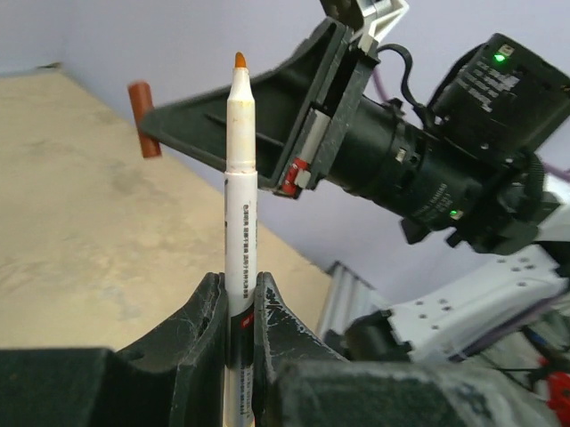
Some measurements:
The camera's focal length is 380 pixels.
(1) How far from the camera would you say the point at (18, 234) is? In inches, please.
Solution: 17.8 inches
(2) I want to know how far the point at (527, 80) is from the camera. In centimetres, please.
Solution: 21.0 centimetres
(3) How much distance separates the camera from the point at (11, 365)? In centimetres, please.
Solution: 3.2 centimetres
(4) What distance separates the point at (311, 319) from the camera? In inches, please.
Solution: 25.9 inches
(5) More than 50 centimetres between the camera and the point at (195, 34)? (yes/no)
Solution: yes
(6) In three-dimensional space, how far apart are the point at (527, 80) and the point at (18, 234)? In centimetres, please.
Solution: 52.9 centimetres
